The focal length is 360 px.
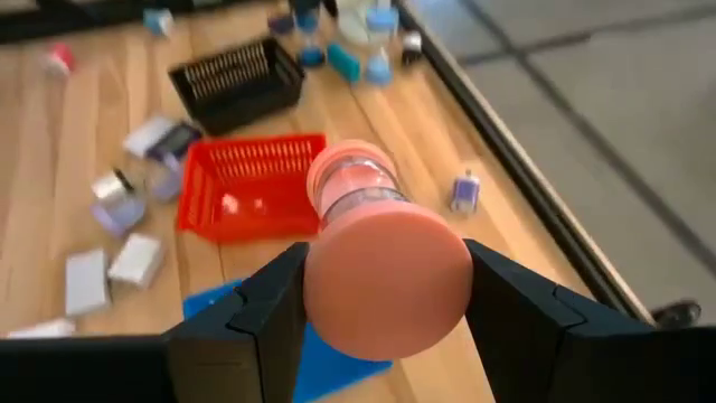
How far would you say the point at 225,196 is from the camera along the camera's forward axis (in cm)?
43.9

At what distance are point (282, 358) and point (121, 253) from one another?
372mm

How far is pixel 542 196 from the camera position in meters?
0.431

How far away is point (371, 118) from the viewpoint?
20.16 inches

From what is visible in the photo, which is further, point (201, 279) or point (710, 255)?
point (710, 255)

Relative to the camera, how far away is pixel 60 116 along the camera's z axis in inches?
19.72

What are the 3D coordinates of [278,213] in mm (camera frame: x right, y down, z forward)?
(-91, 17, 427)

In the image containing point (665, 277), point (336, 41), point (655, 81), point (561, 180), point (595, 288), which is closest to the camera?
point (595, 288)

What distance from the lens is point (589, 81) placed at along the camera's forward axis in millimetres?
1813

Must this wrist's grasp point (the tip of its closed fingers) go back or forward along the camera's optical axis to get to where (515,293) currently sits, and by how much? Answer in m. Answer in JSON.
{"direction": "back", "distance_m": 0.037}

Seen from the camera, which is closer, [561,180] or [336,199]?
[336,199]

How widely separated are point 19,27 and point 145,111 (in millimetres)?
292

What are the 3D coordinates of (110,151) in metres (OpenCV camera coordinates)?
(-0.319, -0.060, 0.470)

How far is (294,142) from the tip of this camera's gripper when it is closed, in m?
0.328

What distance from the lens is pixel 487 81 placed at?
1798mm

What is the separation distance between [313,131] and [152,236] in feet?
0.770

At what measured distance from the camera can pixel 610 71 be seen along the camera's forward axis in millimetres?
1853

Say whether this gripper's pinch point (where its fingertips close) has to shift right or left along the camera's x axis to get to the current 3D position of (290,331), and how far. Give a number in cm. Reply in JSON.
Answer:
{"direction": "left", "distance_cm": 2.5}

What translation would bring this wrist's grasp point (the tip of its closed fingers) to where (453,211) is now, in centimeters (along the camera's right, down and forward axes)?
(10.5, -0.4, 32.3)

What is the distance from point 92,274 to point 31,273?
78 mm

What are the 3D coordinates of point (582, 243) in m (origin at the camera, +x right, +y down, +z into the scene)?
(0.248, 0.049, 0.396)

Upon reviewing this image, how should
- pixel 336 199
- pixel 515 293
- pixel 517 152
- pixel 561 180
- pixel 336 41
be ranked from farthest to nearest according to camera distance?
pixel 561 180, pixel 336 41, pixel 517 152, pixel 336 199, pixel 515 293

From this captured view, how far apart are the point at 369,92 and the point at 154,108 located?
0.308m

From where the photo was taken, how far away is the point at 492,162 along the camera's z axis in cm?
47.3

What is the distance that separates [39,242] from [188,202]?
185 mm

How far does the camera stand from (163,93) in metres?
0.531

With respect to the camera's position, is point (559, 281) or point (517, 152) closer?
point (559, 281)
